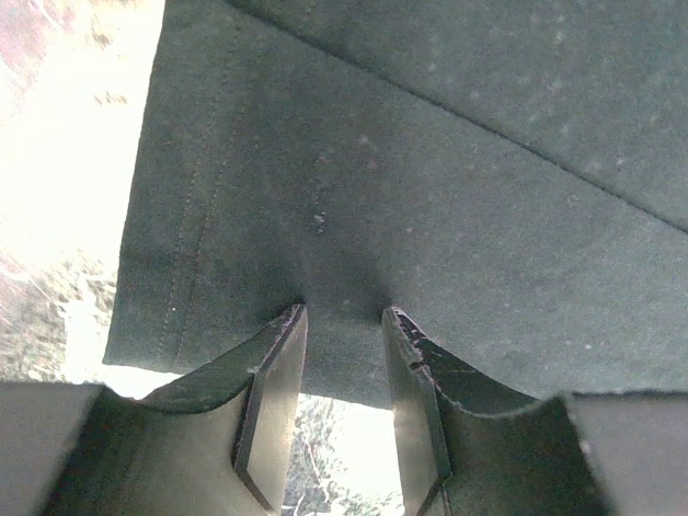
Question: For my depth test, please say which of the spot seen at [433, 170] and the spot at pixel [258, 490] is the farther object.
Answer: the spot seen at [433, 170]

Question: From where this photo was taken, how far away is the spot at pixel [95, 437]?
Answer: 1.4 in

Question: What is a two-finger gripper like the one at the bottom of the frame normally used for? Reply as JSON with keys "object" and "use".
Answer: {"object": "two-finger gripper", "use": "grasping and moving objects"}

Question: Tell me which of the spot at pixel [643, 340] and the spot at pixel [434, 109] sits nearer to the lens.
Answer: the spot at pixel [434, 109]

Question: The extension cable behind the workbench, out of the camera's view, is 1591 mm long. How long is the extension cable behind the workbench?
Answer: The extension cable is 1591 mm long.

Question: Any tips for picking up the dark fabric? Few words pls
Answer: Pinch an edge or fold, lift slowly

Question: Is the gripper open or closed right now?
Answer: Open, with a gap between fingers

